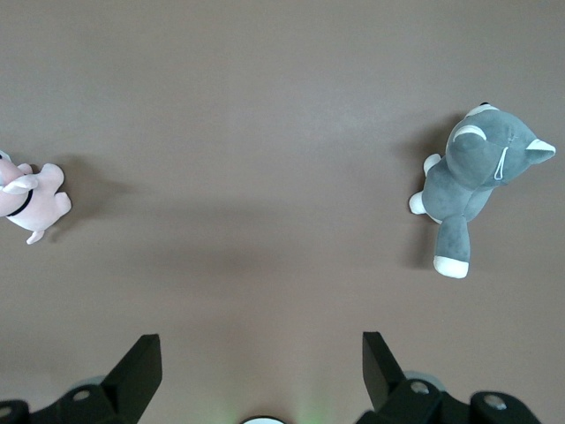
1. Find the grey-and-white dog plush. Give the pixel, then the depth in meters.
<471, 177>, 0.504 meters
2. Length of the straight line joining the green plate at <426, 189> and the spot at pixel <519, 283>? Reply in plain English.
I can't tell, because I don't see any green plate.
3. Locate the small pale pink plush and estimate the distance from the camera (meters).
<26, 200>, 0.550 meters
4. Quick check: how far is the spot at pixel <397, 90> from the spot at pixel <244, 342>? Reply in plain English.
Going straight from the spot at pixel <397, 90> to the spot at pixel <244, 342> covers 0.560 meters.
